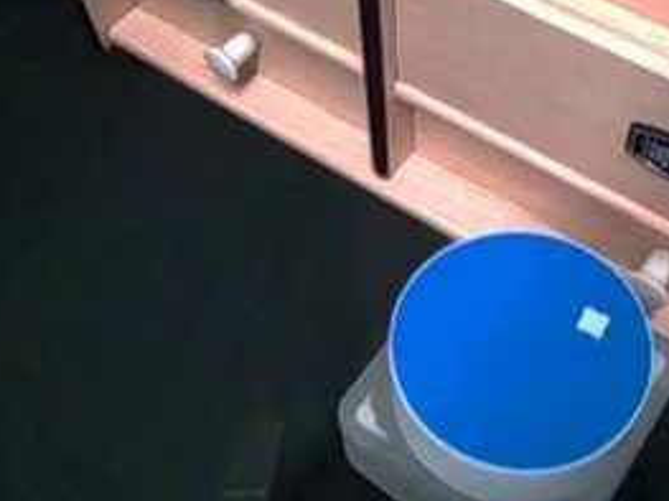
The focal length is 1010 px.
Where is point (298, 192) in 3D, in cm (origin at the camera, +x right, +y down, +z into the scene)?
(-1.0, -1.7, 29.0)

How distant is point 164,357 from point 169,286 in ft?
0.068

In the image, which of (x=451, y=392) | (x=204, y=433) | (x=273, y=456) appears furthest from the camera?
(x=204, y=433)

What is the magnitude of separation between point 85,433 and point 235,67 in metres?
0.107

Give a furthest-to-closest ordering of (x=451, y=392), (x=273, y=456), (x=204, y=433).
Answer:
(x=204, y=433) > (x=451, y=392) > (x=273, y=456)

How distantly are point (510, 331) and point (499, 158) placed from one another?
2.63 inches

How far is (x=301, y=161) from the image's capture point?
29.6 centimetres

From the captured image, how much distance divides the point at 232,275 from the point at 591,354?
11.2 centimetres

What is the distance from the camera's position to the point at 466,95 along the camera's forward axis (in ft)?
0.784

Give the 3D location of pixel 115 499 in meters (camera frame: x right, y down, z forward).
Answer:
(-0.051, 0.058, 0.250)

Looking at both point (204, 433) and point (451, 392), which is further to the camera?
point (204, 433)

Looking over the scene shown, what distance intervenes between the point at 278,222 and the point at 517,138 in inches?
3.07

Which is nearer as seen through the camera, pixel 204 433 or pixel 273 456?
pixel 273 456

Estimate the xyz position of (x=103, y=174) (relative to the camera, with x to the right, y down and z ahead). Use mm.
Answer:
(-67, -23, 300)

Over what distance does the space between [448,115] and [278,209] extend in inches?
2.46

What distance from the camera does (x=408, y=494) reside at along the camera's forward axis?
228mm

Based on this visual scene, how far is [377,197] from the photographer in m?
0.287

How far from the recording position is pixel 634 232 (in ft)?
0.795

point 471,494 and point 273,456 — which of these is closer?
point 273,456

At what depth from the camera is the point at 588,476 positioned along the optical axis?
19.3cm

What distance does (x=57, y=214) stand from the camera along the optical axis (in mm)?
293

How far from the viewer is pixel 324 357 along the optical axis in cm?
26.3

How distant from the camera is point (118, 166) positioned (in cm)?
30.1
